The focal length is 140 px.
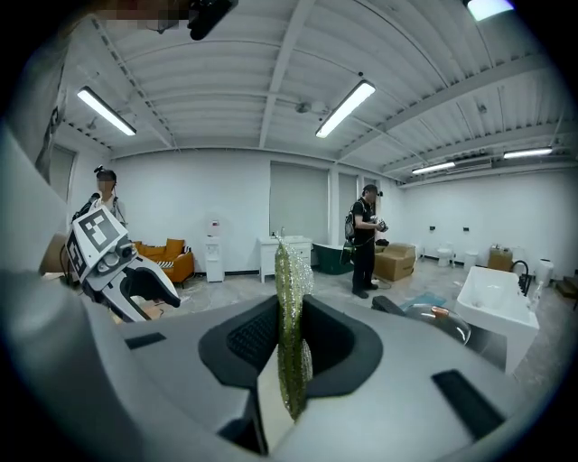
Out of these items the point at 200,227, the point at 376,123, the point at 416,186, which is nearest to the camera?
the point at 376,123

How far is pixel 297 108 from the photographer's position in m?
1.33

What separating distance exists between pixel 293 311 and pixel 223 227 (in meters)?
2.94

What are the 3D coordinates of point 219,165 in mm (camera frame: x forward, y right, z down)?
(2529, -1560, -1357)

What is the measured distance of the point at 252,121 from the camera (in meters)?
1.96

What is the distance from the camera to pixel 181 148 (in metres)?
2.13

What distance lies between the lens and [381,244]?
3.18 metres

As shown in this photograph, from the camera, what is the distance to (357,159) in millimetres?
3273

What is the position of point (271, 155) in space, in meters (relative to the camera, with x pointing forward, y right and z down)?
(2.849, -0.488, -1.676)

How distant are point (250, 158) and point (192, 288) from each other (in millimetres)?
2832

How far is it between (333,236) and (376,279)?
4.787 feet

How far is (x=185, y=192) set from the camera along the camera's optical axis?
2358 millimetres

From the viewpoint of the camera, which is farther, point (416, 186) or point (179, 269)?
point (416, 186)

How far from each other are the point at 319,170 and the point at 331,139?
916 millimetres

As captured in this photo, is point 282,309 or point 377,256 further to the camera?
point 377,256

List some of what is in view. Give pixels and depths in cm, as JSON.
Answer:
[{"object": "scrubber", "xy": [291, 272], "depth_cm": 9.6}]

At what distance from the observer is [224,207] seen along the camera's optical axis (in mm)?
2631

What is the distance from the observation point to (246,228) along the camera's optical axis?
2.80 m
